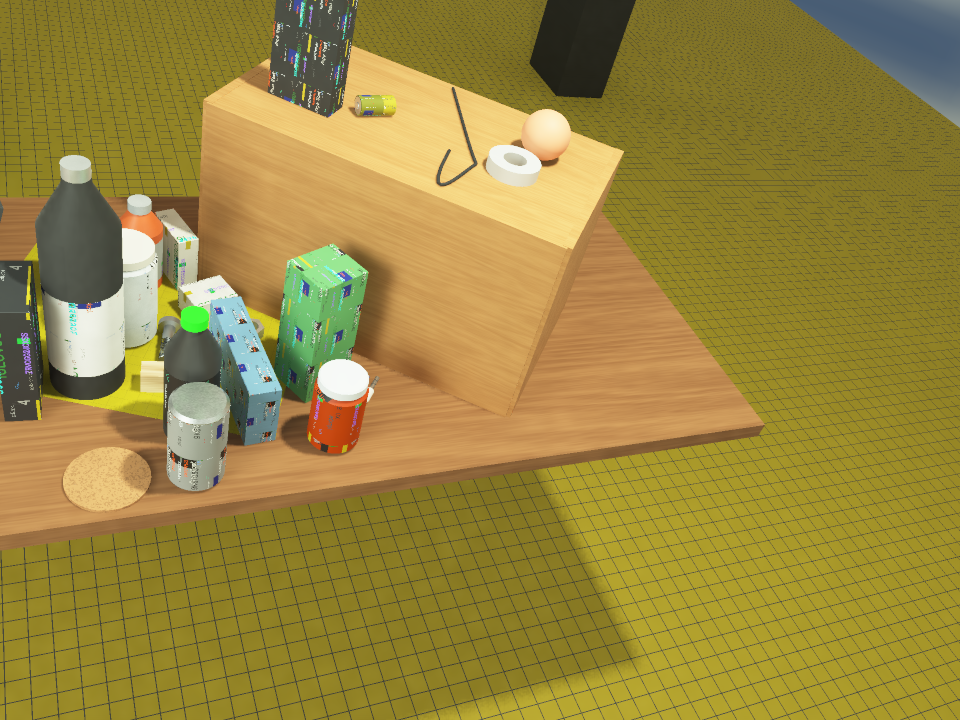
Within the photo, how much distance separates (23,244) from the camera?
4.286ft

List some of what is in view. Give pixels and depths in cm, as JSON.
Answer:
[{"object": "block", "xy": [152, 376], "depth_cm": 114.1}, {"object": "can", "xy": [197, 435], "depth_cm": 99.6}]

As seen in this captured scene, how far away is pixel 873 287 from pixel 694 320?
0.934 metres

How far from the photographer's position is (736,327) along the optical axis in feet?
10.176

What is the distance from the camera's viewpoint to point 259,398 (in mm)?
1084

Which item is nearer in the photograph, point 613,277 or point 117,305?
point 117,305

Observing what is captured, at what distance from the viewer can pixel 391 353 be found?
1.280 metres

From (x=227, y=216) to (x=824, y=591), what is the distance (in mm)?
1807

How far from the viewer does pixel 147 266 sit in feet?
3.739

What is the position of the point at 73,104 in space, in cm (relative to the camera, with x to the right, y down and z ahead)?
(-140.2, -88.1, 314.3)

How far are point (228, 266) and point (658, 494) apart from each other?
4.906 feet

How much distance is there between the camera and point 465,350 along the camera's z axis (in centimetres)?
123.2

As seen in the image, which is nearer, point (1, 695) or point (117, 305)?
point (117, 305)

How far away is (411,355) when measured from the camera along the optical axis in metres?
1.270

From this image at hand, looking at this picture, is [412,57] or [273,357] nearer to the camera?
[273,357]

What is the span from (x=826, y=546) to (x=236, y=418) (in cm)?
183.4

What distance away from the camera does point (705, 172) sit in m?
3.920

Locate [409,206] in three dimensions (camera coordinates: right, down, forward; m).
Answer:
(-0.087, -0.190, 1.129)
